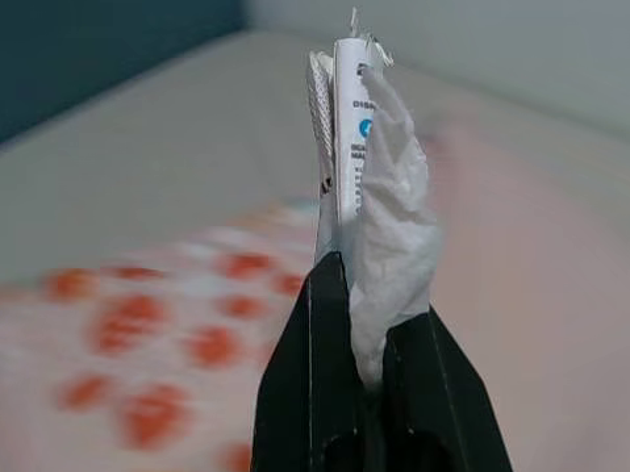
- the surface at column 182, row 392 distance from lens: 29 centimeters
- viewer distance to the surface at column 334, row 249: 10 centimeters
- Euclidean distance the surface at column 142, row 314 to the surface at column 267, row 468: 28 centimeters
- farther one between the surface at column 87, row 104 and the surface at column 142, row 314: The surface at column 87, row 104
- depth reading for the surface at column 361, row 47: 12 centimeters
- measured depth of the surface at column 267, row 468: 6 centimeters
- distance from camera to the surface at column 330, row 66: 13 centimeters
